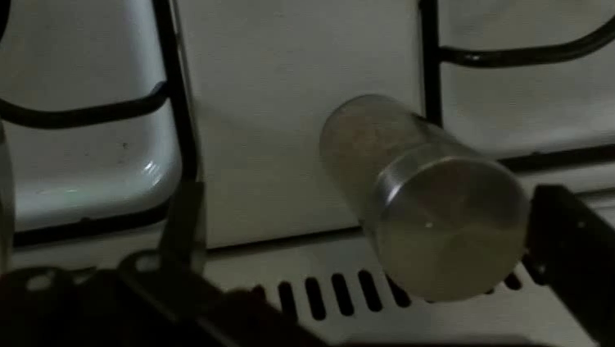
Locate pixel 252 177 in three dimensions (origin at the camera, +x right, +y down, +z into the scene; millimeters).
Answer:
(-24, 2, 258)

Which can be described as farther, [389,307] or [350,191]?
[389,307]

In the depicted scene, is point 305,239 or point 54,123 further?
point 305,239

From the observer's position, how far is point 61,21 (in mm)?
243

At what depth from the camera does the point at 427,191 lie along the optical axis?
0.17m

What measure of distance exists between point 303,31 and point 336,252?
0.309 feet

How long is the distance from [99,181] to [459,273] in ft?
0.54

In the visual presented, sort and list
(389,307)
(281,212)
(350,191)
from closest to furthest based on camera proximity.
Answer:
(350,191) < (389,307) < (281,212)

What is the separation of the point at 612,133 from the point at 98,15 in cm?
23.7

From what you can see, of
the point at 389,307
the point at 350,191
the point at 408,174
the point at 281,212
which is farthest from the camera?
the point at 281,212

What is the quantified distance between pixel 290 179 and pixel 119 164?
0.258 feet

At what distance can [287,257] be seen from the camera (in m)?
0.26

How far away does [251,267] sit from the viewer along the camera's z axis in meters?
0.26

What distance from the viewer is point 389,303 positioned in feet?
0.79

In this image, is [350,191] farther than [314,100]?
No

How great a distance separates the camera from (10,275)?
10.5 cm

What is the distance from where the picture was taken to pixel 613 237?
135 mm

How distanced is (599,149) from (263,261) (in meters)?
0.16

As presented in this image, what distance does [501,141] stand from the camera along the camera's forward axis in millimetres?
281

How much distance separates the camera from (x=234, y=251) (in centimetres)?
26.5

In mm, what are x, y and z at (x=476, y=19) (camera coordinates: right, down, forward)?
(74, -68, 269)

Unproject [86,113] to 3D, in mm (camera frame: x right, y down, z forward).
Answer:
(-80, -22, 211)

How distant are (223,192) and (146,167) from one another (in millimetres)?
39
